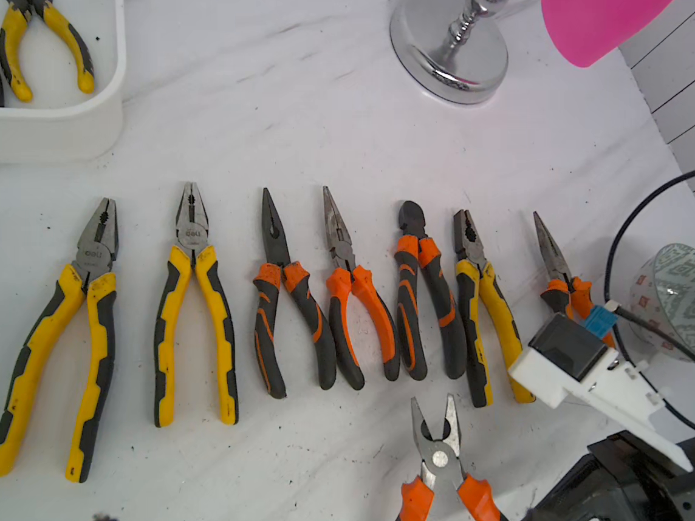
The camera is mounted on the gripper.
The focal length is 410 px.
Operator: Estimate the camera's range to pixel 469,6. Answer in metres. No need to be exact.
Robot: 0.47 metres
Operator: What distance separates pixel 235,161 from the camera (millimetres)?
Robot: 353 millimetres
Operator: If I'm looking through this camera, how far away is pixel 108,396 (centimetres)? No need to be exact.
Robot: 25 centimetres
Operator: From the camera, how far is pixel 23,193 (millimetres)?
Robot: 276 millimetres
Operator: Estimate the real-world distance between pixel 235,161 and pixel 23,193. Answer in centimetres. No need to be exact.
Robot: 16 centimetres
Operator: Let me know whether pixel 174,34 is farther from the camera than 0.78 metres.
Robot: Nope
